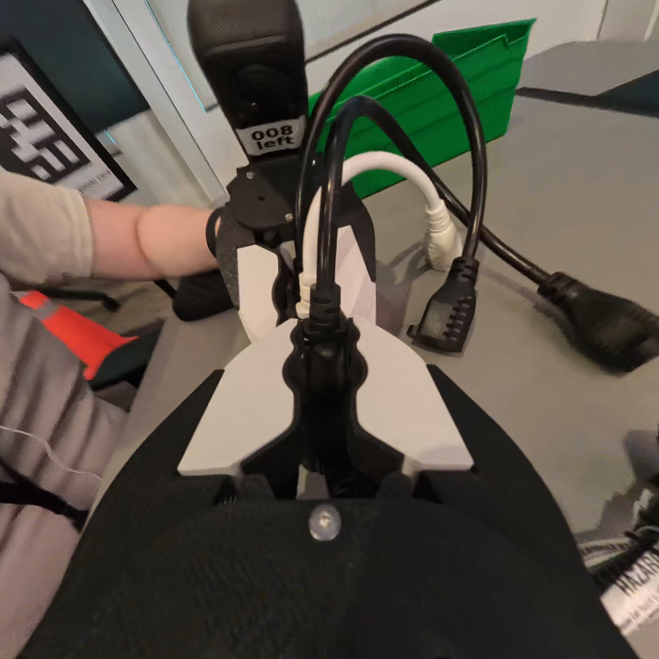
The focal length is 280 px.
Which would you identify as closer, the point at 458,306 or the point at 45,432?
the point at 458,306

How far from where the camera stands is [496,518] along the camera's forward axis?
0.054 meters

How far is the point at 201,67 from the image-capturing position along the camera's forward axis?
0.361 ft

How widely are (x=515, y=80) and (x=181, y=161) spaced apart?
2.558 m

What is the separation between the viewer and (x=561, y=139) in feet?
1.030

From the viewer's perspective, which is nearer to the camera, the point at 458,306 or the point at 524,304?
the point at 458,306

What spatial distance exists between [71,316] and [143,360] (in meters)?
1.377

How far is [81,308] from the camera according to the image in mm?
2349

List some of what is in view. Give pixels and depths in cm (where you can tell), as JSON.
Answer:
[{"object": "glossy green plastic bin", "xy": [446, 107], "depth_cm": 32.0}, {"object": "white connector", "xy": [442, 238], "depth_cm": 20.2}, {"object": "ribbed black connector", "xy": [449, 307], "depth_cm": 17.3}, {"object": "white rounded cord", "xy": [389, 164]}, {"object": "thick black rubber power cord", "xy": [475, 133]}, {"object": "smooth grey worktop", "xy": [534, 214], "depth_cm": 25.0}]

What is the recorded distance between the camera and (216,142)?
233.0cm

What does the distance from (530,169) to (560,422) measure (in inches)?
11.13

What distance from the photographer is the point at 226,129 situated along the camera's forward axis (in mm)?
2271

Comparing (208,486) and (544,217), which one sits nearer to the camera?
(208,486)

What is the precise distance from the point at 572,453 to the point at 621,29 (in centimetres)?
370.1

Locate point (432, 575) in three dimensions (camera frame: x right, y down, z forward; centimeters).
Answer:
(1.6, 3.9, 4.4)

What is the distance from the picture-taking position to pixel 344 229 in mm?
173

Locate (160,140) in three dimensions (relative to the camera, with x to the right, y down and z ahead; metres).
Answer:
(-1.267, -1.419, 2.076)

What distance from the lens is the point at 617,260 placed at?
192 mm
